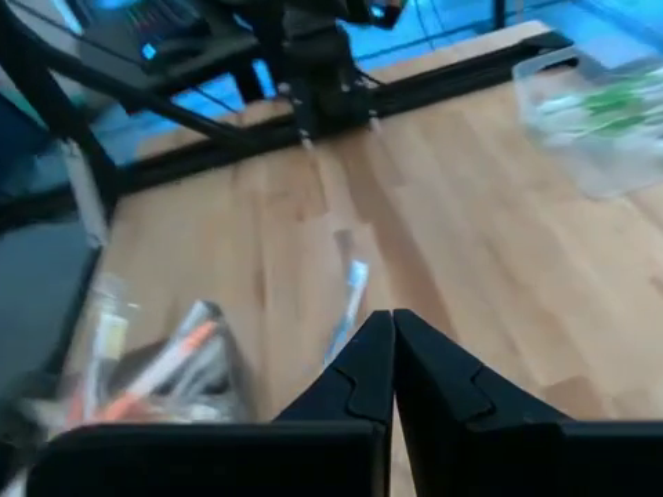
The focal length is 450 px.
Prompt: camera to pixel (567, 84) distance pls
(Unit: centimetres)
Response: 61.7 cm.

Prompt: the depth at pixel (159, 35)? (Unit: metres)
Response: Close to 0.974 m.

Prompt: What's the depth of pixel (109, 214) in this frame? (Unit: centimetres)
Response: 69.5 cm or so.

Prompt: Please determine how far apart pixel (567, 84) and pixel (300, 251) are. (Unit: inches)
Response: The distance is about 17.8 in.

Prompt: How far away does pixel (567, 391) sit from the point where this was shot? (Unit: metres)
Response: I'd estimate 0.336 m.

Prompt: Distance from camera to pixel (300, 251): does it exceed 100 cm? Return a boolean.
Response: false

